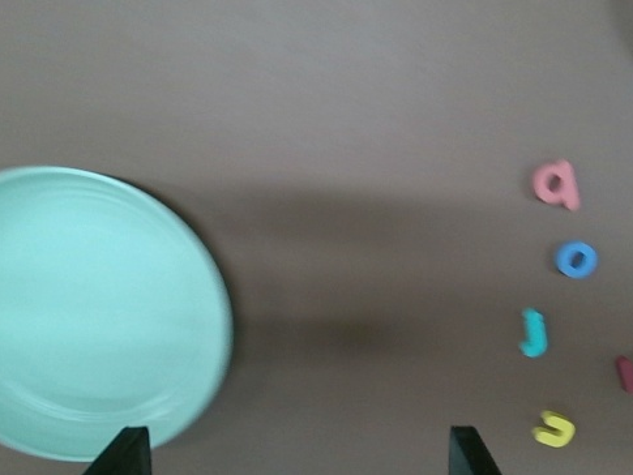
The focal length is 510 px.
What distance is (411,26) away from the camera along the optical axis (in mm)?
304

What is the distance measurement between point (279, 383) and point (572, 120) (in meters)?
0.26

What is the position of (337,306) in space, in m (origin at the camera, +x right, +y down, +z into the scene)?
(0.014, 0.047, 0.345)

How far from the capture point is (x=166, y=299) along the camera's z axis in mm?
337

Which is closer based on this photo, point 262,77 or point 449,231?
point 262,77

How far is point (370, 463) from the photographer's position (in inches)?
14.72

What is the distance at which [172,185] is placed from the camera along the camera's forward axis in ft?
1.07

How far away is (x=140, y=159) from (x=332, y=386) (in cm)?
20.1

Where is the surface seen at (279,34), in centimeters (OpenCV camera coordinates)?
(-2.2, -12.2, 30.5)

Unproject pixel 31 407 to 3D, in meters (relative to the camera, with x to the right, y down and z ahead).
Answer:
(-0.195, 0.117, 0.349)

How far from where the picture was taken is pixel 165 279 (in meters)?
0.33

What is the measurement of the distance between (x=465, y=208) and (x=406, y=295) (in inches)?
2.78

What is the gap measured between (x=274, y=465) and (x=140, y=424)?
0.335ft

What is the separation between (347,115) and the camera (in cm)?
31.6

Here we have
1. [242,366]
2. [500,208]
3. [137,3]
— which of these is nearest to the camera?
[137,3]

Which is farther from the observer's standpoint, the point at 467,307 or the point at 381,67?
the point at 467,307

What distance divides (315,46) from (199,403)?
0.24 metres

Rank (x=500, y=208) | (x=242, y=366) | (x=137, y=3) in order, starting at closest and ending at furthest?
(x=137, y=3), (x=500, y=208), (x=242, y=366)

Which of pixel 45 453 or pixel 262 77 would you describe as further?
pixel 45 453

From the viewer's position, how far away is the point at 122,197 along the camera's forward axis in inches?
12.37

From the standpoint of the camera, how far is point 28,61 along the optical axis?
0.31 meters

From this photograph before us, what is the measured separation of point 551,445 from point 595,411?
1.65 inches

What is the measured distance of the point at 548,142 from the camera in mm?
319
